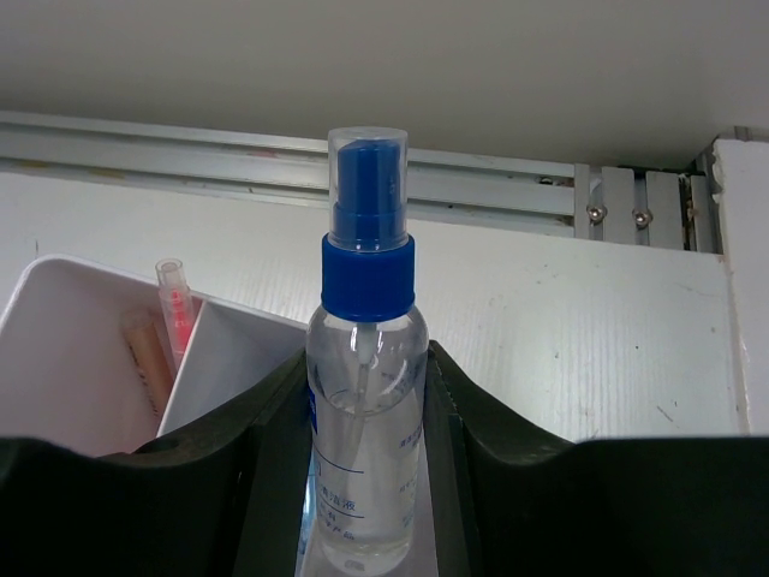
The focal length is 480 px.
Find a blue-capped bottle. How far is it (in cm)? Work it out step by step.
Location: (367, 333)
Endpoints: (306, 352), (425, 352)
Apparent size = 425 − 306 = 119 px
Real size ≈ 3.1 cm
Depth = focal length × real size / apparent size = 480 × 3.1 / 119 = 12.5 cm
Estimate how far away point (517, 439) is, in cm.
7.5
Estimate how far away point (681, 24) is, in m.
0.238
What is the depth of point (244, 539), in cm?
7.1
